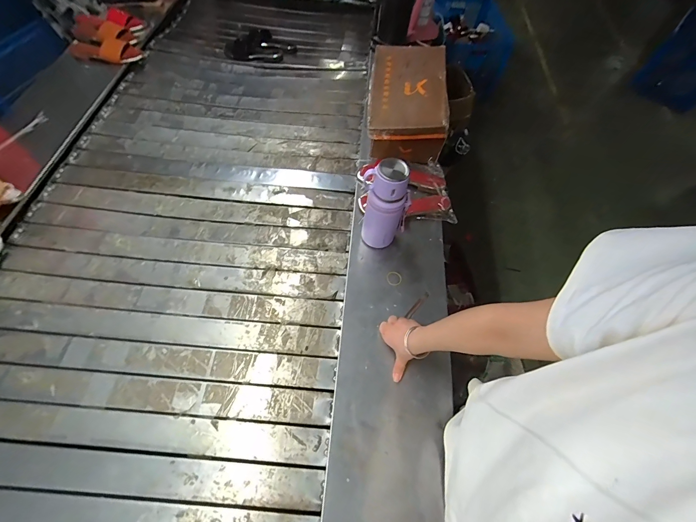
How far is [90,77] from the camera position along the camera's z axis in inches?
44.23

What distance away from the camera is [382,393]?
2.038ft

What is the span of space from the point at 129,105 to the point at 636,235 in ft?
4.38

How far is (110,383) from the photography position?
0.63m

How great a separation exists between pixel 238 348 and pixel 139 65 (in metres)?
1.15

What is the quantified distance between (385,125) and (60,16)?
206.2cm

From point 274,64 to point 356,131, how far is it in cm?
51.0

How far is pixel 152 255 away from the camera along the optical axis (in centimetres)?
78.5

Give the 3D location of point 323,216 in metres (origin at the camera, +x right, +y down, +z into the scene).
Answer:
(-0.068, -0.122, 0.858)

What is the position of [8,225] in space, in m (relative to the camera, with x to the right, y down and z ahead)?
(-0.838, -0.088, 0.770)

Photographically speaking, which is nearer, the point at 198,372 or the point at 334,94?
the point at 198,372

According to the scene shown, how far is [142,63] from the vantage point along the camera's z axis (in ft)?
3.81

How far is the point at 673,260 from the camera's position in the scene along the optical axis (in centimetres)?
21.7

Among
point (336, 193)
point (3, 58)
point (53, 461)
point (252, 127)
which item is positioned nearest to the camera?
point (53, 461)

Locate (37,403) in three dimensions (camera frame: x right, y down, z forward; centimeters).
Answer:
(-60.2, 27.5, 60.5)

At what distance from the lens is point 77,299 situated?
70.8 centimetres

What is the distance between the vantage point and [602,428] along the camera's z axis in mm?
207

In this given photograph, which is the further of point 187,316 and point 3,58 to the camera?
point 3,58

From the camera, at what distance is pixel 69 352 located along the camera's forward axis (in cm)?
65.1

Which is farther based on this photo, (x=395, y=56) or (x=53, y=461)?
(x=395, y=56)

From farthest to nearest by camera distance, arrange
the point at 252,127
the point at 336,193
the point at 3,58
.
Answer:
the point at 3,58 → the point at 252,127 → the point at 336,193

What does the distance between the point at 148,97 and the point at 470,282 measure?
1419mm

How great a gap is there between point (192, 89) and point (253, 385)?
1.04 meters
